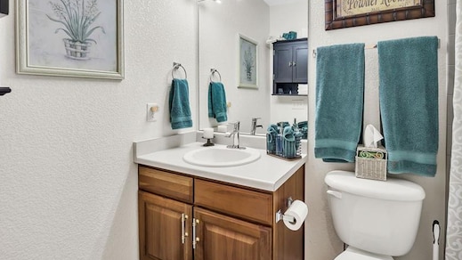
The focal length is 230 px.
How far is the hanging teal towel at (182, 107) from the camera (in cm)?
174.9
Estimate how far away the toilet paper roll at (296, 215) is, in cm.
112.6
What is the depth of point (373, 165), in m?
1.279
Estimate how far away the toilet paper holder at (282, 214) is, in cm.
113.0
